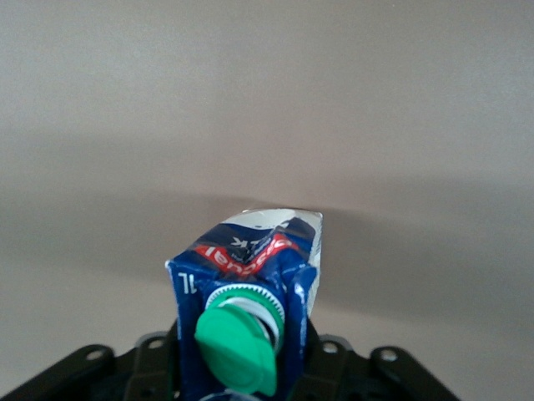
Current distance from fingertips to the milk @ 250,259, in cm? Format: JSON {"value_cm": 4.8}
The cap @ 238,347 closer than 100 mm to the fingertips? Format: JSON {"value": true}
